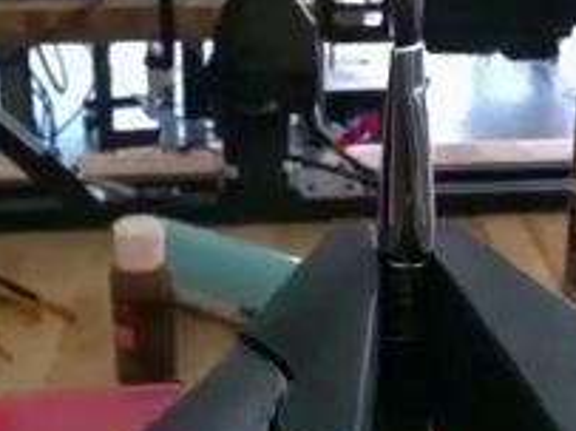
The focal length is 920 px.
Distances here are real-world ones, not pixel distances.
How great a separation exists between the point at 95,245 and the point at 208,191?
0.114m

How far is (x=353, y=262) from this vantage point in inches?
3.62

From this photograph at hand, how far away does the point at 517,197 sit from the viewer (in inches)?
30.09

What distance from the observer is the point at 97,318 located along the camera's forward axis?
0.614 metres

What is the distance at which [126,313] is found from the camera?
506mm

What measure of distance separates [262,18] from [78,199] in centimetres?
20.8

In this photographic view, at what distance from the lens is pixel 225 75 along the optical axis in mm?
700

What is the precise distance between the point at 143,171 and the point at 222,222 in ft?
0.468

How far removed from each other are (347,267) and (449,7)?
278mm

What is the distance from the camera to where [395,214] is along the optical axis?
100 millimetres

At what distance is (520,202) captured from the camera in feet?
2.509

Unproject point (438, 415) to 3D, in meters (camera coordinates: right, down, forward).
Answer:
(0.015, 0.020, 0.095)

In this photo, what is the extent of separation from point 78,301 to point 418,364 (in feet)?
1.841

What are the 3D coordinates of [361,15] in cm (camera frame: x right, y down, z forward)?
(3.1, -8.3, 37.7)

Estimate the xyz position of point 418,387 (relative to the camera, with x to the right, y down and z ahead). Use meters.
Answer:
(0.014, 0.017, 0.097)

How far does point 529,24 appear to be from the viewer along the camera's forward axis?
320 millimetres

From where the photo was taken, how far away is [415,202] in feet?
0.325
